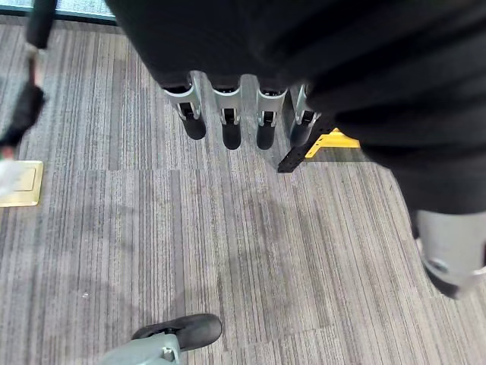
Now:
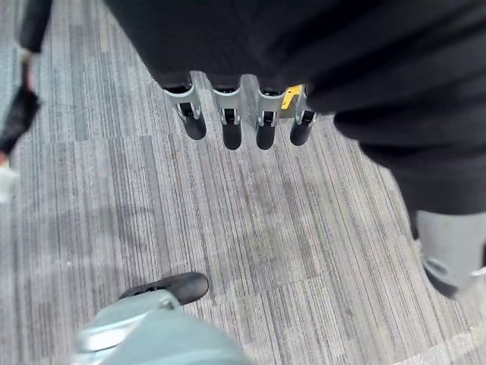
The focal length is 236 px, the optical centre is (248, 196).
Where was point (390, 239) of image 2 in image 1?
[402, 291]
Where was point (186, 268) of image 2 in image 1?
[200, 308]
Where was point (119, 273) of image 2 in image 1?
[134, 309]
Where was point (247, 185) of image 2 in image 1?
[266, 224]
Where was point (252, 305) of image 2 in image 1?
[263, 353]
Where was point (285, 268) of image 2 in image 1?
[298, 315]
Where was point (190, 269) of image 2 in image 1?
[205, 310]
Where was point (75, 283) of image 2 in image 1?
[90, 315]
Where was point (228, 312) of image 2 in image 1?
[239, 359]
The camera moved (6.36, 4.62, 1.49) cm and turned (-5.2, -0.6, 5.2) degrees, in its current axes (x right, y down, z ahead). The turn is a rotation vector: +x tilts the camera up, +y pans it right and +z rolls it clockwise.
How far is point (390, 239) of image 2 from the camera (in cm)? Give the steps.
Same point in image 1: (402, 291)
Lens distortion: small
Corrected for the turn = (402, 291) rotated by (5.2, 0.6, -5.2) degrees = (408, 254)
Parallax in x = 408 − 390 = 18 px
Pixels from centre = 408 − 248 = 160 px
Depth = (focal length × move right − pixels from centre × move ahead) ÷ parallax = (236 × 6.36 − 160 × 1.49) ÷ 18 = (1500.96 − 238.4) ÷ 18 = 1262.56 ÷ 18 = 70.1 cm
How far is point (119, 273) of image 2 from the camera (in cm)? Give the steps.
Same point in image 1: (134, 309)
Lens distortion: small
Corrected for the turn = (134, 309) rotated by (5.2, 0.6, -5.2) degrees = (151, 292)
Parallax in x = 151 − 119 = 32 px
Pixels from centre = 151 − 248 = -97 px
Depth = (focal length × move right − pixels from centre × move ahead) ÷ parallax = (236 × 6.36 − (-97) × 1.49) ÷ 32 = (1500.96 − (-144.53)) ÷ 32 = 1645.49 ÷ 32 = 51.4 cm
